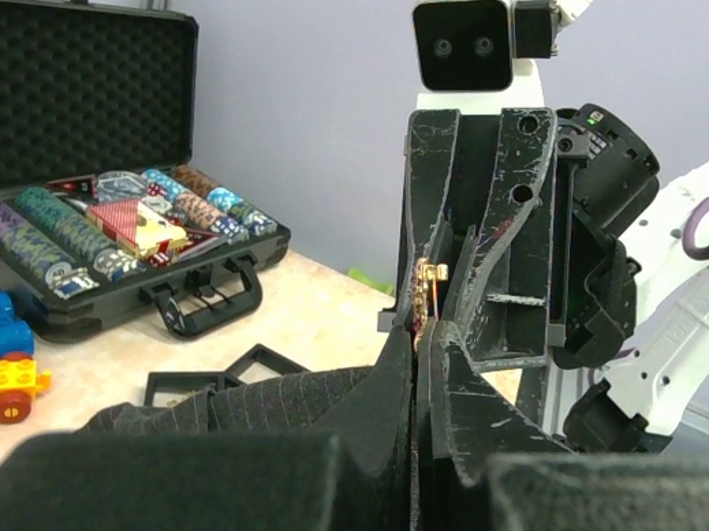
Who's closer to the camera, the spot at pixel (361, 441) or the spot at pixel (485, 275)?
spot at pixel (361, 441)

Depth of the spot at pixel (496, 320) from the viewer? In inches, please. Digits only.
8.4

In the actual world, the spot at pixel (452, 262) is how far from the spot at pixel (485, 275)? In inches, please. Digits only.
2.1

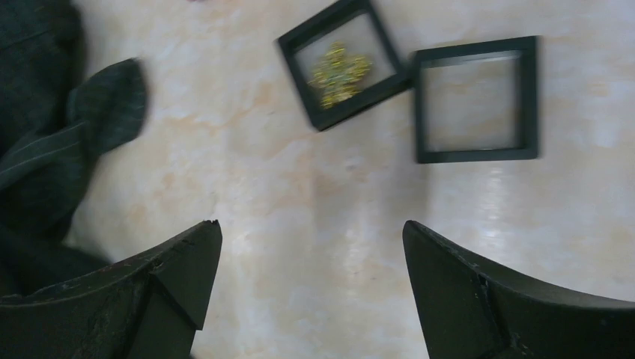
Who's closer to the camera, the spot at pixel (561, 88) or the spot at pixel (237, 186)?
spot at pixel (561, 88)

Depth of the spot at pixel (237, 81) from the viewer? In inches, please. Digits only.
9.9

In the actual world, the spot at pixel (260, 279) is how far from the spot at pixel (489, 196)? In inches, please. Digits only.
7.0

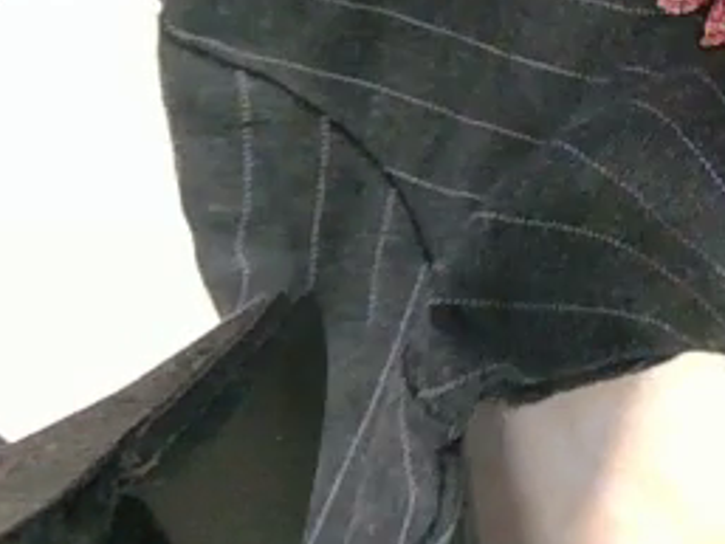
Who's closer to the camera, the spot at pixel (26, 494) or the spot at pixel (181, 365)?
spot at pixel (26, 494)

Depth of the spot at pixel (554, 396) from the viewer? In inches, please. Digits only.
8.5

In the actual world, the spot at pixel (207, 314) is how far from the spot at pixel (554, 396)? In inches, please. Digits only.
3.1

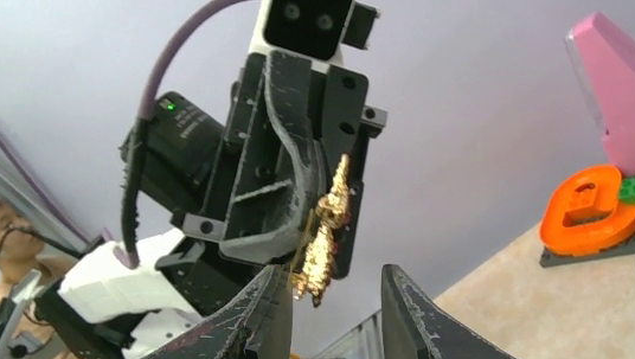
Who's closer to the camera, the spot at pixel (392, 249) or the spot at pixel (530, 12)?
spot at pixel (530, 12)

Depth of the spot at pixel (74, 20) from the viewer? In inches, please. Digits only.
27.1

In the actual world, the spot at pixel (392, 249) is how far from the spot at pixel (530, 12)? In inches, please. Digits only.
15.1

